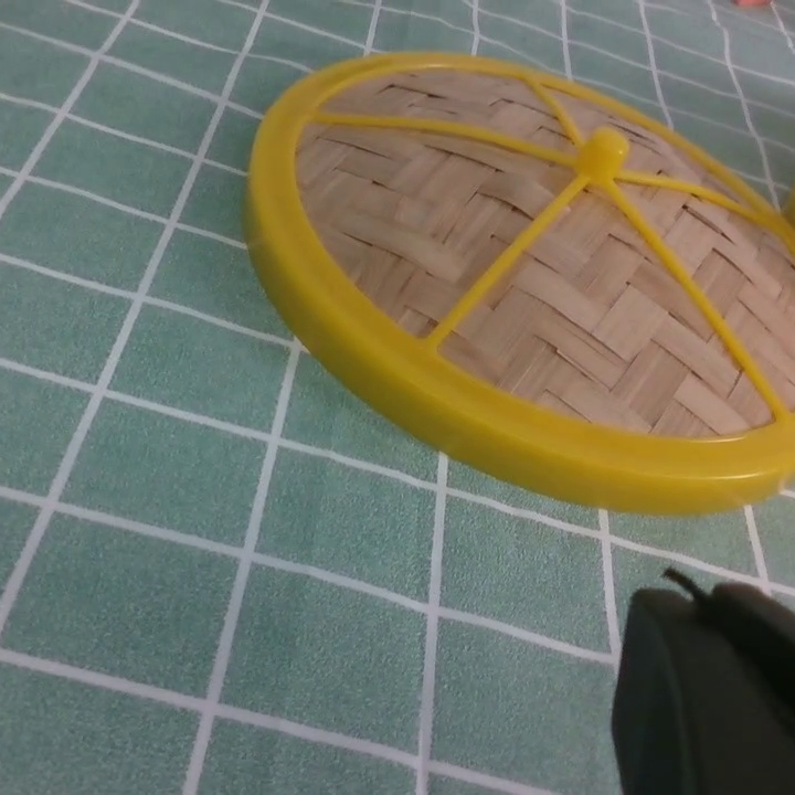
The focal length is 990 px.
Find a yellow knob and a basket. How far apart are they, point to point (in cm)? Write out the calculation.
Yellow knob: at (603, 152), depth: about 32.3 cm
Basket: at (529, 272), depth: about 29.9 cm
Gap across the image: about 5.1 cm
Depth gap = 32.3 - 29.9 = 2.4 cm
Total distance = sqrt(gap across the image^2 + depth gap^2) = sqrt(5.1^2 + 2.4^2) = 5.6 cm
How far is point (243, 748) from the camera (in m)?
0.206
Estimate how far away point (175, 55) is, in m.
0.380
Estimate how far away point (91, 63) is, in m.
0.361
